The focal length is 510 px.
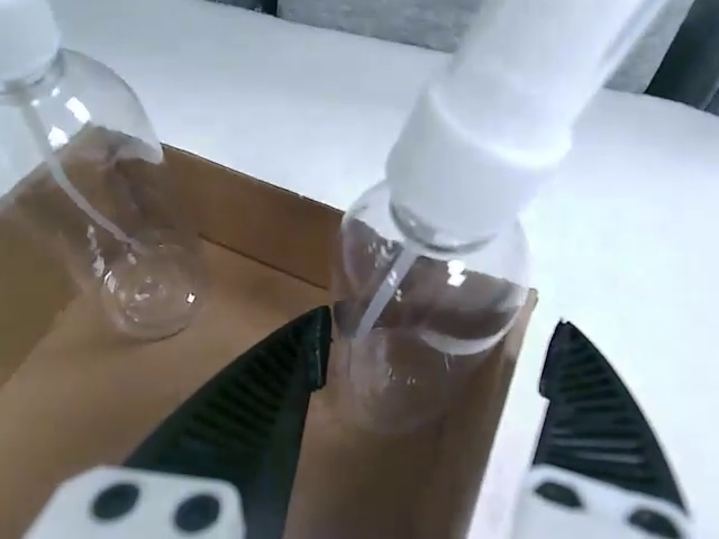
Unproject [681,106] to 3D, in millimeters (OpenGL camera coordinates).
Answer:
(162, 85, -265)

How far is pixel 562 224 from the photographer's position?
0.724 feet

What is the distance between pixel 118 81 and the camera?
0.123 meters

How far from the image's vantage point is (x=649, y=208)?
22.8cm

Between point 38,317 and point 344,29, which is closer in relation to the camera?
point 38,317

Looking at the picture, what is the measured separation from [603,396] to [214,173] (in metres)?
0.130

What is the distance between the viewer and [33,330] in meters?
0.174

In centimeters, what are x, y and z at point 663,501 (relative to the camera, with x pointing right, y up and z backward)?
(4.3, -3.4, -7.5)

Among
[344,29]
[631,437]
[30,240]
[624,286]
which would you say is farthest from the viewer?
[344,29]

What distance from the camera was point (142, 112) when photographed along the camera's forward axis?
0.130 meters

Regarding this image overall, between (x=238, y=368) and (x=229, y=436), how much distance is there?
1.8cm

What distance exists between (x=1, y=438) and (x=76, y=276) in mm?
63

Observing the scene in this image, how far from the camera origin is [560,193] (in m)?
0.229

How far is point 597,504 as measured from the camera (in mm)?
74

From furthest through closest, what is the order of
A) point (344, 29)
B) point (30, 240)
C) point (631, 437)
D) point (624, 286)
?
point (344, 29), point (624, 286), point (30, 240), point (631, 437)

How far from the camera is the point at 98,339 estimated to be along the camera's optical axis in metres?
0.182

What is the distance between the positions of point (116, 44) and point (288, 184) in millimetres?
132

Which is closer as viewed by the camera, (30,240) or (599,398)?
(599,398)

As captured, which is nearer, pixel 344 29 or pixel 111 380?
pixel 111 380

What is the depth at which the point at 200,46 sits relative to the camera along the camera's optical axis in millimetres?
268

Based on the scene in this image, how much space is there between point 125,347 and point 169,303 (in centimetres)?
2.6

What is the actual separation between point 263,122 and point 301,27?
7.5cm

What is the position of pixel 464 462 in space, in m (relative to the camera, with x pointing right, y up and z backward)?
(0.023, -0.047, -0.124)
